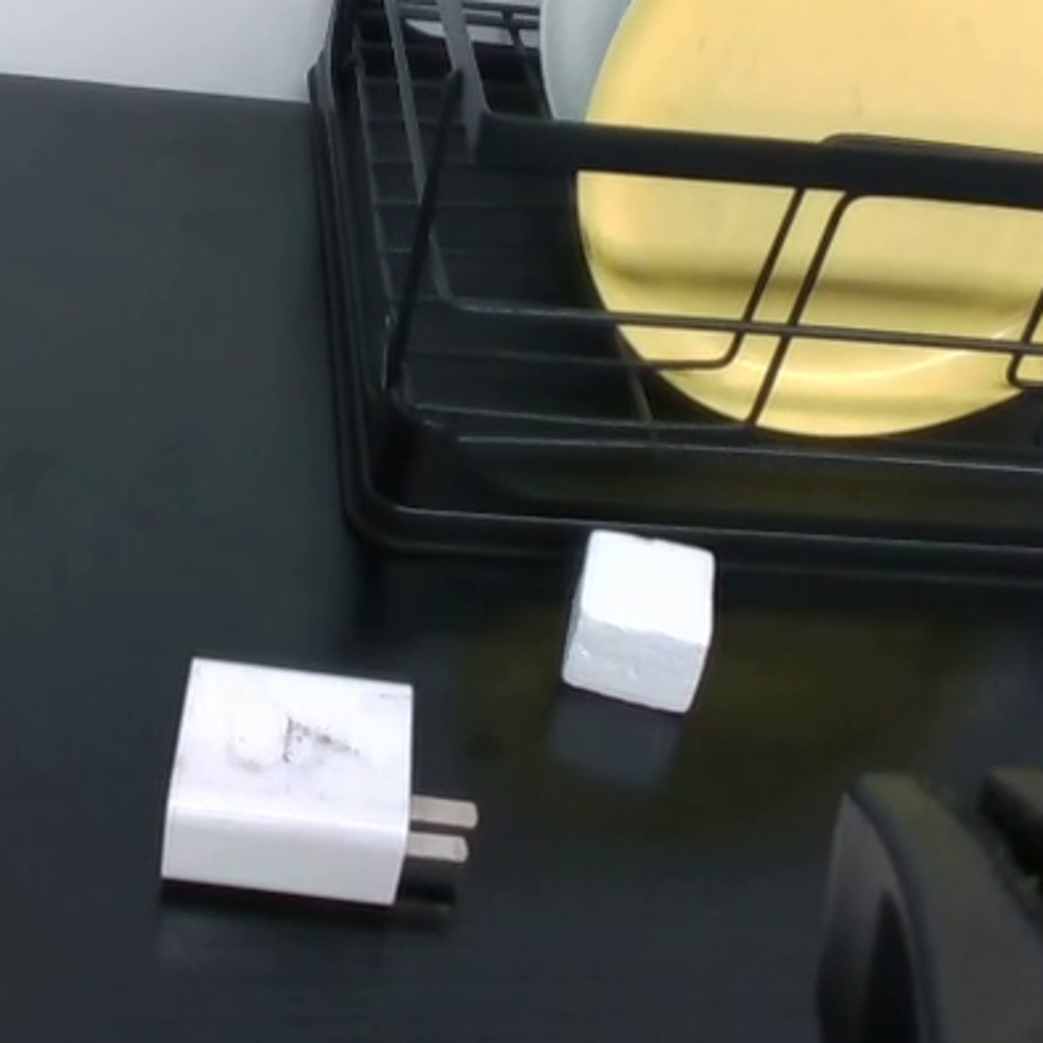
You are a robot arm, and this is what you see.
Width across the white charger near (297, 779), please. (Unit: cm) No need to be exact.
Something like 7 centimeters.

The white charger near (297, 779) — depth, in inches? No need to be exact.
Its depth is about 14 inches.

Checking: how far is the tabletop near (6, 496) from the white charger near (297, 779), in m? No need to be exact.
Roughly 0.15 meters in a straight line.

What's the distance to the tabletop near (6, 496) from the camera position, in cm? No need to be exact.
Estimated at 46 centimeters.

